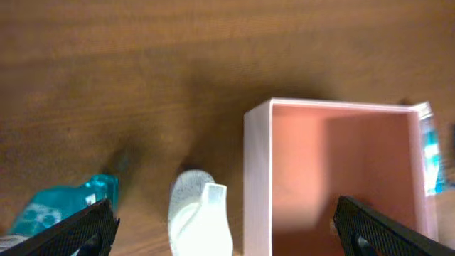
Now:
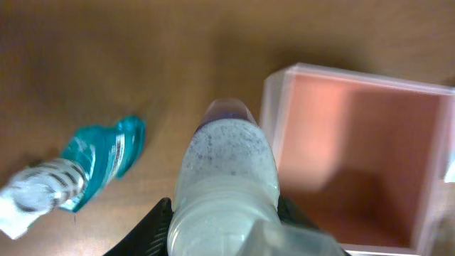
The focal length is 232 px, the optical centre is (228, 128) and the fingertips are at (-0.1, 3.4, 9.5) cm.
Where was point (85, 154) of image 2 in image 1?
[46, 224]
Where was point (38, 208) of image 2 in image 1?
out of view
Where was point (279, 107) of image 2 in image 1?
[262, 141]
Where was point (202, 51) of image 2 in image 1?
[174, 96]
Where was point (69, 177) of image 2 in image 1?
out of view
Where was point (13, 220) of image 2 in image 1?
out of view
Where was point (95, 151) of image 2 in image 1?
[60, 218]
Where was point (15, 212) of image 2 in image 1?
out of view
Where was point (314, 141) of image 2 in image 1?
[300, 172]
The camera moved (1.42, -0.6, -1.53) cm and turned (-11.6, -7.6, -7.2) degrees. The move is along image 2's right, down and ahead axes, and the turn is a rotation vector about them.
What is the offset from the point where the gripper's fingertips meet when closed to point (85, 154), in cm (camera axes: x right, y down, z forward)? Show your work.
In image 1: (46, 224)
Lens distortion: small
With the camera's turn undone = (46, 224) rotated by (11.6, 7.6, 7.2) degrees = (92, 149)
Shift in x = 92 - 85 = 7 px, too small to triangulate
Depth ≈ 18.5 cm
Right of the camera ≈ -11.6 cm
Down from the camera ≈ 2.1 cm
From the fingertips = (right, down, depth) - fingertips = (-11.6, 2.1, 18.5) - (-0.1, 3.4, 9.5) = (-11.5, -1.3, 9.0) cm
Between the fingers? no
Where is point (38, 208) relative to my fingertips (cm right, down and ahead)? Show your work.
In image 1: out of view, so can't triangulate
Depth ≈ 14.7 cm
Right of the camera ≈ -12.3 cm
Down from the camera ≈ 5.1 cm
From the fingertips = (right, down, depth) - fingertips = (-12.3, 5.1, 14.7) - (-0.1, 3.4, 9.5) = (-12.2, 1.7, 5.2) cm
Between the fingers? no
